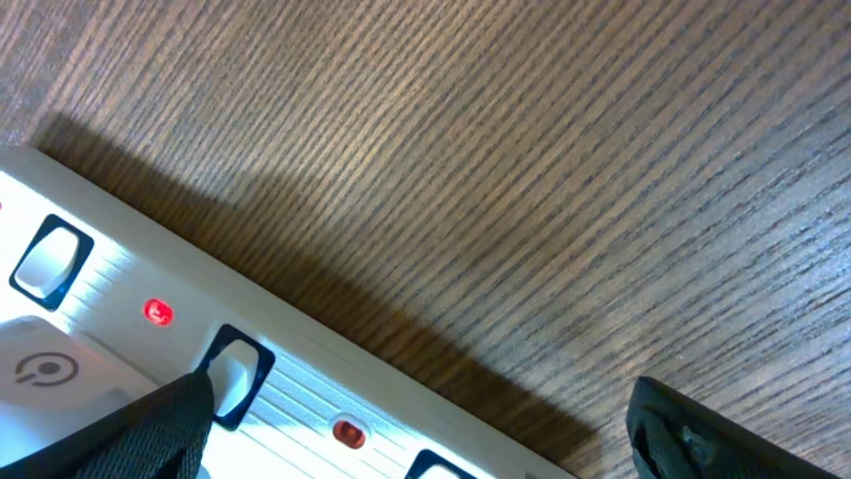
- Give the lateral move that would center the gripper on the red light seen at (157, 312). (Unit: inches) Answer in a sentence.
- The horizontal offset in the image from the tool tip to the red light seen at (157, 312) is 2.4 inches left.
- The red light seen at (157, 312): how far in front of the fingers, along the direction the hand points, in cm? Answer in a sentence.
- The remaining forward travel before the fingers are even with the red light seen at (157, 312) is 1.2 centimeters.
